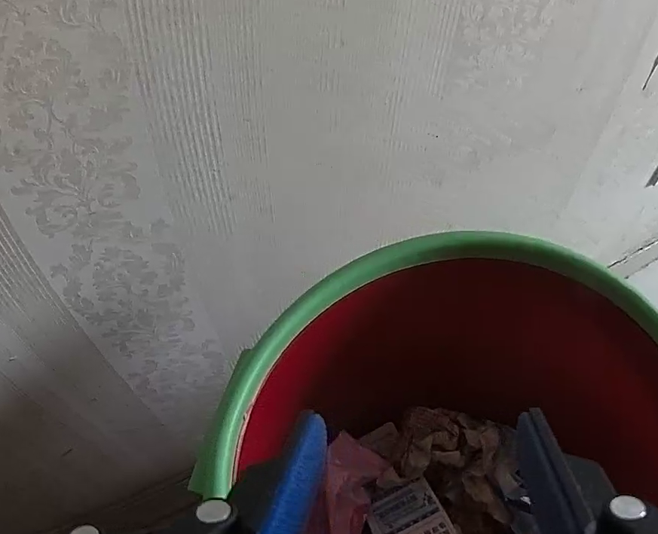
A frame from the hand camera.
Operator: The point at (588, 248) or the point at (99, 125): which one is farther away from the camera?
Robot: The point at (588, 248) sits farther back.
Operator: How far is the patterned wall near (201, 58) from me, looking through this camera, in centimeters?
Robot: I'd say 19.3 cm.
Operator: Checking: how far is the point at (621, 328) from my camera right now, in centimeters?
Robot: That's 20.7 cm.
